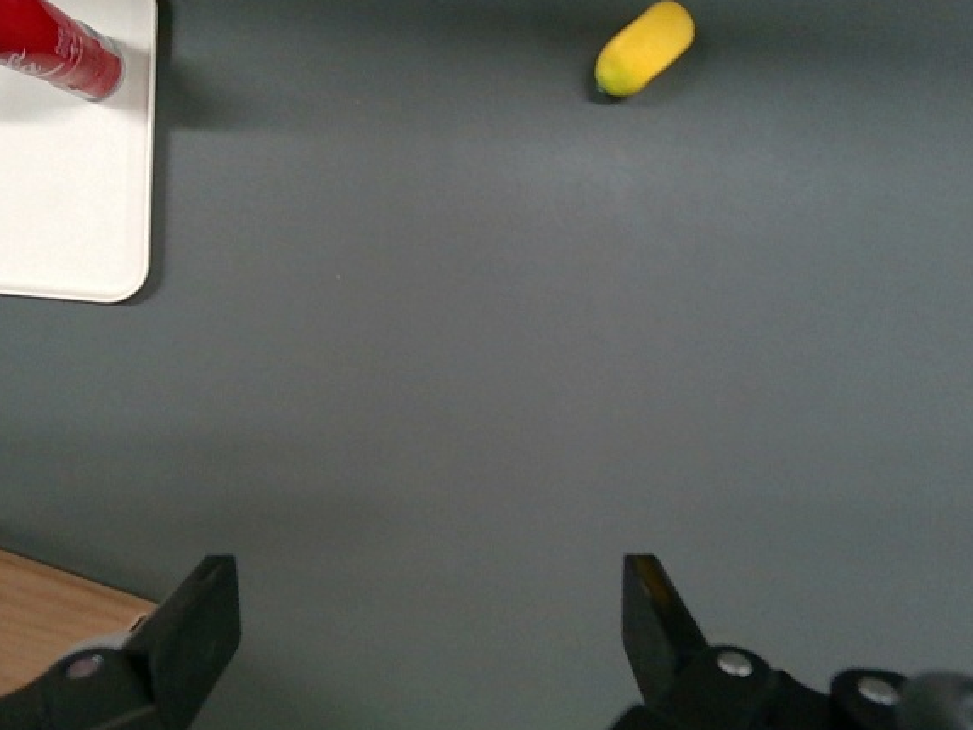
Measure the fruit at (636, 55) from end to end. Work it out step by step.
True size ≈ 8.9 cm
Edge pixels: (597, 89), (687, 12)
Size in the image = √((687 − 597)² + (89 − 12)²) = 118 px
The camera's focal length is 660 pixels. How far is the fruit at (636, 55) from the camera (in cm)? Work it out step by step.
Depth = focal length × true size ÷ size in the image = 660 × 8.9 ÷ 118 = 49.8 cm
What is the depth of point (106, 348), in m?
0.55
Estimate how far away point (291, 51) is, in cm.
52.7
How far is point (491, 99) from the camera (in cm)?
54.3
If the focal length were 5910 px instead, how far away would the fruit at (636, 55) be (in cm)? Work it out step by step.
Depth = focal length × true size ÷ size in the image = 5910 × 8.9 ÷ 118 = 445.8 cm
